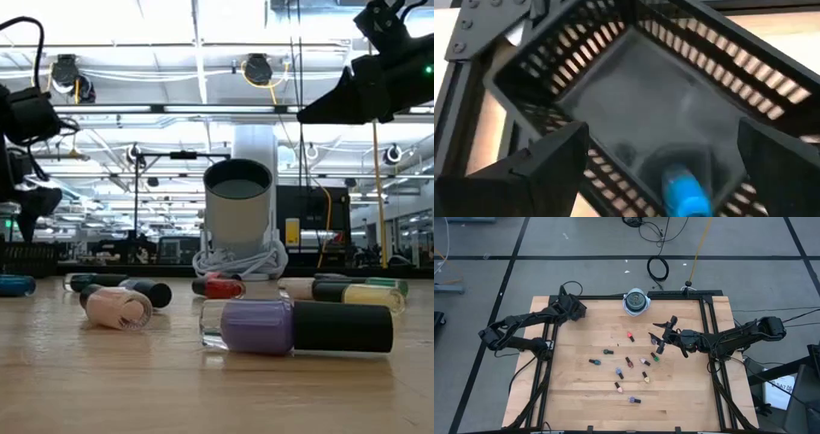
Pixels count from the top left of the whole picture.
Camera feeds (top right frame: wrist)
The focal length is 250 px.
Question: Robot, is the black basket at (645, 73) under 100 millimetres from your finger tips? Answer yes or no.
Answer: yes

